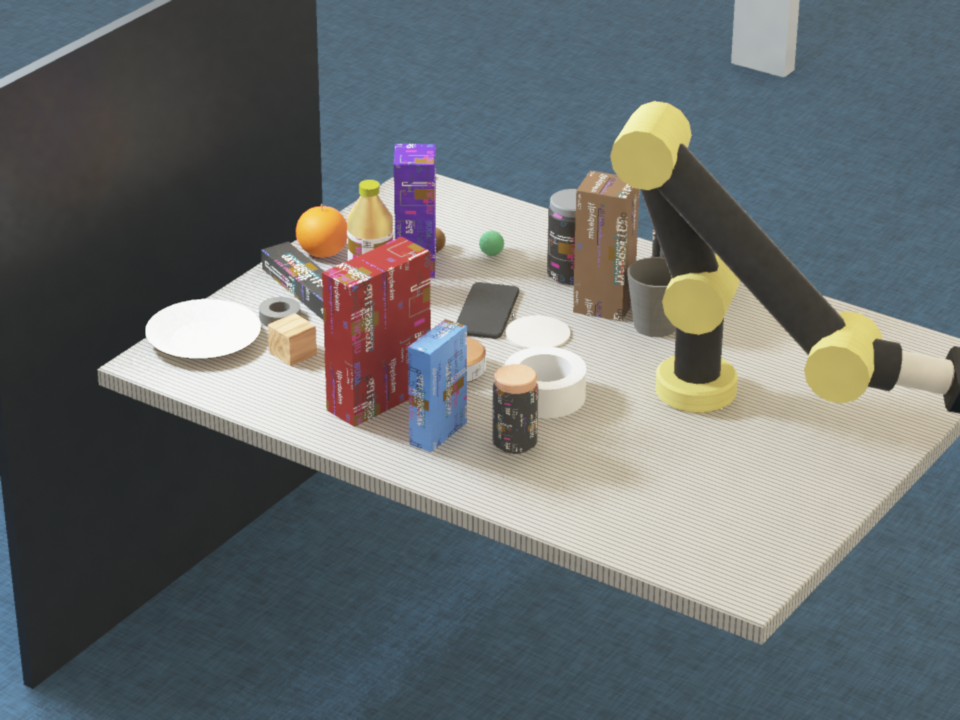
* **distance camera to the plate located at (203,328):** 3.81 meters
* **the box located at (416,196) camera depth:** 3.87 meters
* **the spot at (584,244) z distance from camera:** 3.79 meters
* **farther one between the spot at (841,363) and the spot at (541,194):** The spot at (541,194)
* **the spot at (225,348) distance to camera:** 3.76 meters
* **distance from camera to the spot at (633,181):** 3.47 meters
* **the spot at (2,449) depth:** 3.92 meters
